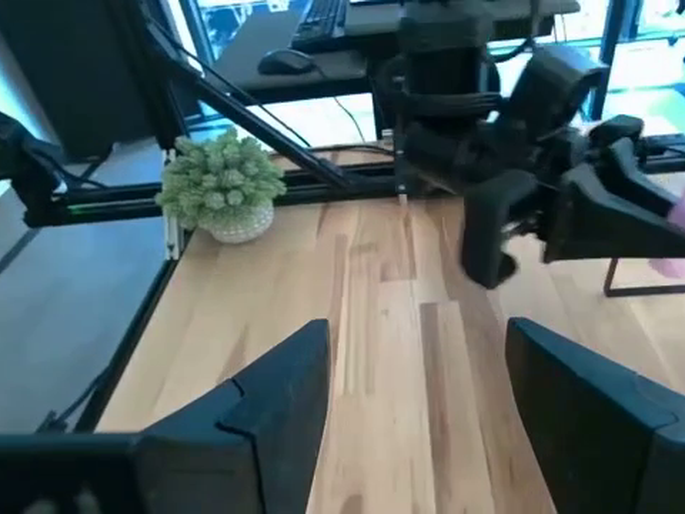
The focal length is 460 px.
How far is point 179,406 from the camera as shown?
1.515 ft

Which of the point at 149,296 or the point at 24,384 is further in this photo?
the point at 149,296

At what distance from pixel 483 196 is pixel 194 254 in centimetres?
49.4

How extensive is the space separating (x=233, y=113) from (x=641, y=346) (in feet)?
1.813

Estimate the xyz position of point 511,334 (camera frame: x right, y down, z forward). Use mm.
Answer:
(38, 17, 100)

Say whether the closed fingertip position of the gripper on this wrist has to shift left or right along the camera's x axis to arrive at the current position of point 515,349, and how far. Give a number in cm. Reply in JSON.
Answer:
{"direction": "right", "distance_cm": 1.8}

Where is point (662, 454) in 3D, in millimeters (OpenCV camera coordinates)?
(39, 24, 52)

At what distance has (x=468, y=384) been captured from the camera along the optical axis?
42.4cm

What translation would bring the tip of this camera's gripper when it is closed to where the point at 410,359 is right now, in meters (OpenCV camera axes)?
(0.049, 0.083, 0.351)

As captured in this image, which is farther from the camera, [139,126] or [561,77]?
[139,126]

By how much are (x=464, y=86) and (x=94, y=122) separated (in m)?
3.102

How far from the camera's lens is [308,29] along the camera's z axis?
109.7 cm

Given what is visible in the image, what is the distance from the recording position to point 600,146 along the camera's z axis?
0.289 meters

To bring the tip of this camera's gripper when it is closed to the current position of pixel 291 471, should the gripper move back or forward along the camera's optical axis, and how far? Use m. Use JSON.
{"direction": "back", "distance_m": 0.032}

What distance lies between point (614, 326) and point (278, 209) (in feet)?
1.563

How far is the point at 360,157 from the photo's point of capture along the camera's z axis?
789 millimetres

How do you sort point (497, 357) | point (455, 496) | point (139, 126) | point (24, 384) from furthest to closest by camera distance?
point (139, 126) > point (24, 384) > point (497, 357) > point (455, 496)

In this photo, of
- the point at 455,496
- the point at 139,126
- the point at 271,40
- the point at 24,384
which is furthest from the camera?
the point at 139,126

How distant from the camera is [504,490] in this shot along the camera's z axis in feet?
1.140

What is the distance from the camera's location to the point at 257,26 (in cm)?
131.4

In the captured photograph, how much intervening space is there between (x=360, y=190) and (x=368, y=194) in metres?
0.014

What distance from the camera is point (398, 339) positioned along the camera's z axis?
1.576 ft

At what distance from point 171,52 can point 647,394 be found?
2.113 ft

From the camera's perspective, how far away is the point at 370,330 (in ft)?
1.625

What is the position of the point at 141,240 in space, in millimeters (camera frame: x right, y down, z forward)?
(-295, -24, 708)

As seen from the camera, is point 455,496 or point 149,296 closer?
point 455,496

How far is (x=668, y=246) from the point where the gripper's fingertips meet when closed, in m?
0.207
